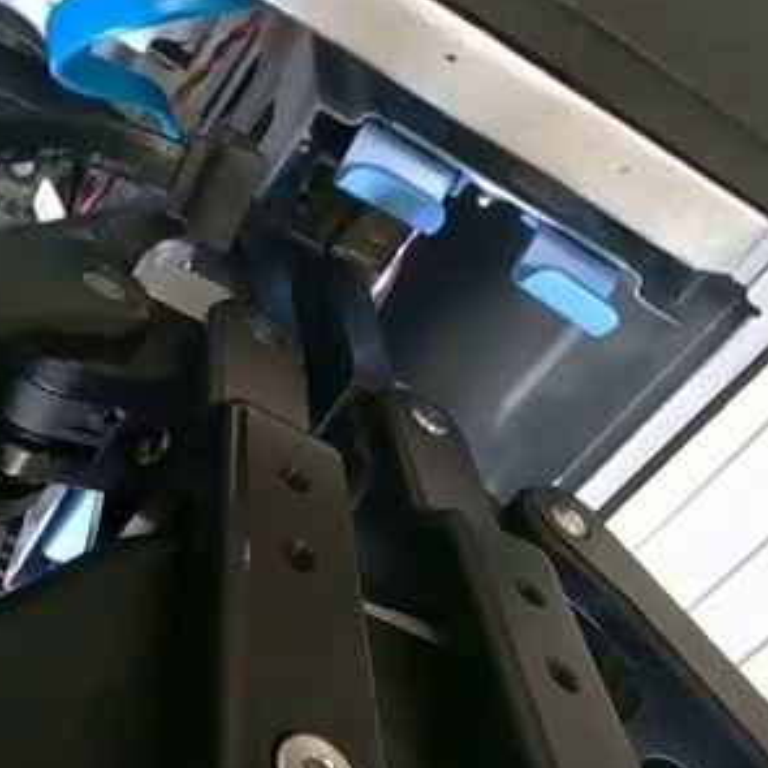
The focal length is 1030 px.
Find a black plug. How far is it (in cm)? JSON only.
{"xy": [219, 175], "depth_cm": 13.6}
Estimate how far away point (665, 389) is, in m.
0.156
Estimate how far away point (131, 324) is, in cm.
10.4
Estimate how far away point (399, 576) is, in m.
0.099
